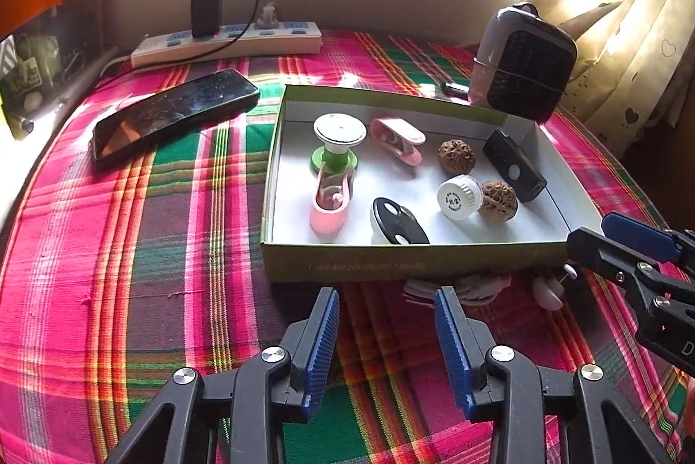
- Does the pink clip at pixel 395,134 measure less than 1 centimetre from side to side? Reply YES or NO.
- NO
